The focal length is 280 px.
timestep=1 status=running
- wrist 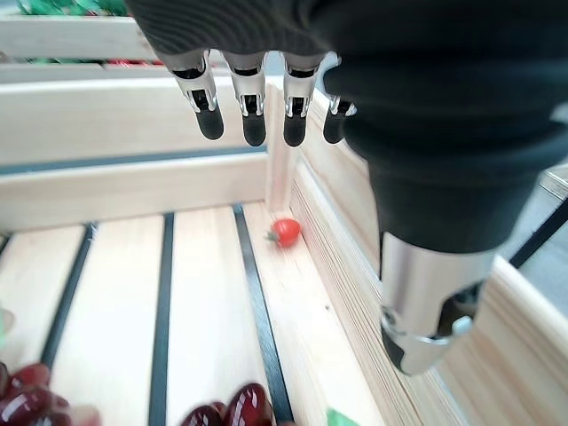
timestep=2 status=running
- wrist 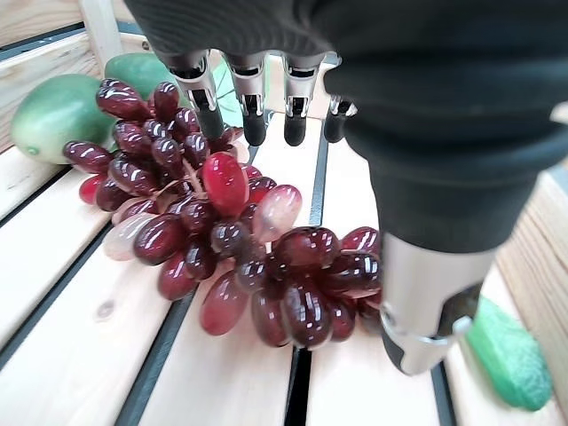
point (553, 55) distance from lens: 4.0 centimeters
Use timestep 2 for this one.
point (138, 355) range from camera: 14.0 centimeters
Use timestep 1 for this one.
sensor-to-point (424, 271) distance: 6.4 centimeters
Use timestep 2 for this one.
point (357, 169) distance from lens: 28.0 centimeters
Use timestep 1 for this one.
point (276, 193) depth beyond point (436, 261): 26.1 centimeters
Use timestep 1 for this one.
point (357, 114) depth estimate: 6.1 centimeters
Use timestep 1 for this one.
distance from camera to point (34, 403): 14.3 centimeters
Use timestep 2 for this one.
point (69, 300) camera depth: 15.7 centimeters
